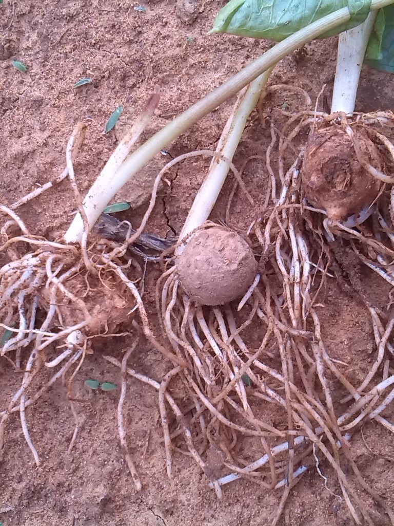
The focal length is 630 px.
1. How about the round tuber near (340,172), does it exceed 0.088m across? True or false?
false
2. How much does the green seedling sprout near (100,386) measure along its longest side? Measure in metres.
roughly 0.017m
